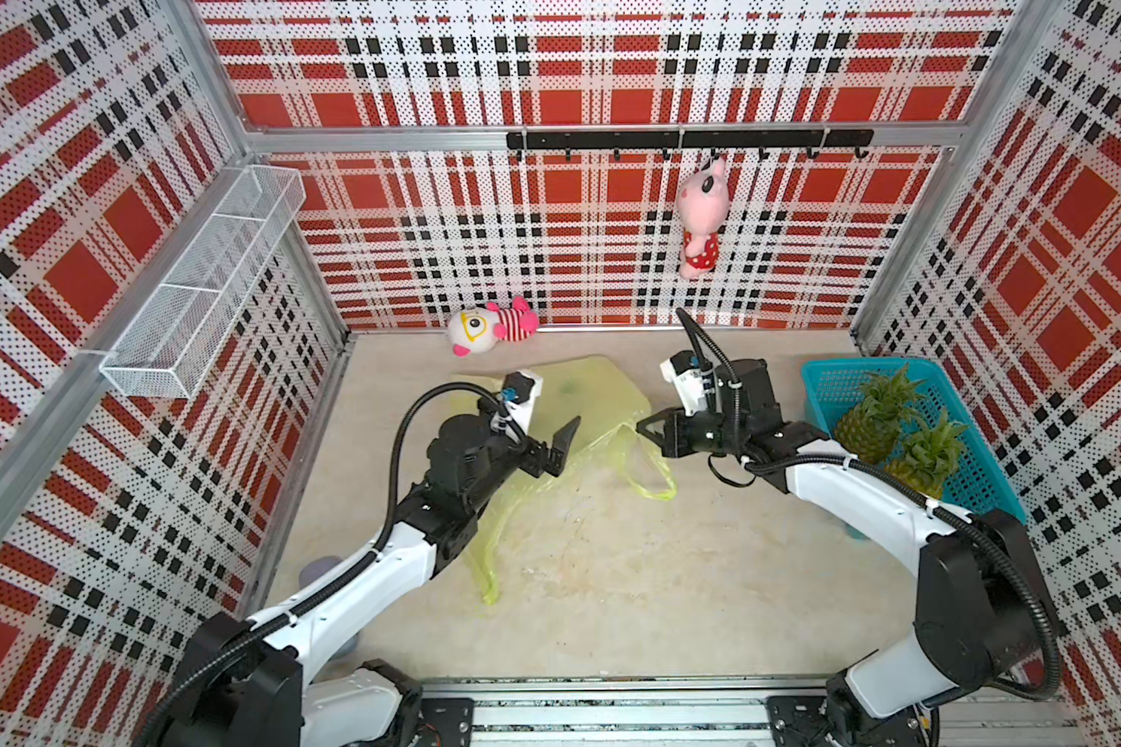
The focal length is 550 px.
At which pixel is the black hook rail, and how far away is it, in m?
(615, 141), 0.901 m
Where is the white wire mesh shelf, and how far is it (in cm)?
(166, 346), 70.2 cm
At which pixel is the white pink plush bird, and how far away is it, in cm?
(471, 330), 114.1 cm
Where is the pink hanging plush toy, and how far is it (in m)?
(701, 199), 0.918 m
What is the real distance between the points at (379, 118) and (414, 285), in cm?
36.2
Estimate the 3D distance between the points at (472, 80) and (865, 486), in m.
0.794
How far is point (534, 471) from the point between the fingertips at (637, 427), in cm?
20.0
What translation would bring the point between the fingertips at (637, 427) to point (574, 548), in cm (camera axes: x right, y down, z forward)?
-9.9, 20.6, 5.8
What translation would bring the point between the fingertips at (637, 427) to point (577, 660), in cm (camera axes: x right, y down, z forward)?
-9.3, 34.1, -4.0
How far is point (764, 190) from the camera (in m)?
1.021
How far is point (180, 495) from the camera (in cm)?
78.4
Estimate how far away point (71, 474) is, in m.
0.618
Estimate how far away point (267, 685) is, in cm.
40.2
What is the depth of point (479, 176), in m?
0.995
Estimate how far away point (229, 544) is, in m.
0.887
